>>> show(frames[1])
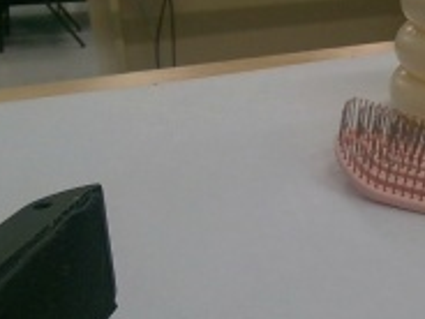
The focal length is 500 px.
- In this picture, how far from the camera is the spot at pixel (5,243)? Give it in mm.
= 74
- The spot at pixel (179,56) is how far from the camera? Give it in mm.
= 1657
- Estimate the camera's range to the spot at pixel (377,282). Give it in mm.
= 205
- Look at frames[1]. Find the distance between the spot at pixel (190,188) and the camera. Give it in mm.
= 286
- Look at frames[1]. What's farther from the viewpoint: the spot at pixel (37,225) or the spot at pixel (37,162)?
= spot at pixel (37,162)
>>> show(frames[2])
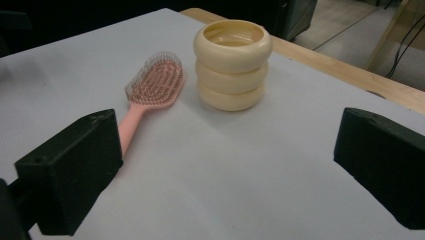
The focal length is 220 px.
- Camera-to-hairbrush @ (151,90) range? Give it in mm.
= 340
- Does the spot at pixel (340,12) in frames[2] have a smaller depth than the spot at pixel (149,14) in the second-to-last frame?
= No.
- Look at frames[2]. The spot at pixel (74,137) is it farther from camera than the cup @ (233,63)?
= No.
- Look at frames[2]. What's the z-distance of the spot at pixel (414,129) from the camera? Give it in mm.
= 290
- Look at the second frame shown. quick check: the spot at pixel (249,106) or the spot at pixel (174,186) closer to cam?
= spot at pixel (174,186)
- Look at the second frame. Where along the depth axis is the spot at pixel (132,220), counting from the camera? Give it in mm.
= 213
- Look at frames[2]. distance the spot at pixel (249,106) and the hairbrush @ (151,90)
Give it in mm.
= 153
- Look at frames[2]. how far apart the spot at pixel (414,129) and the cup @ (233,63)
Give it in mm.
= 261
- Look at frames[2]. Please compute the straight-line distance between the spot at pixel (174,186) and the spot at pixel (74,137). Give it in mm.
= 186
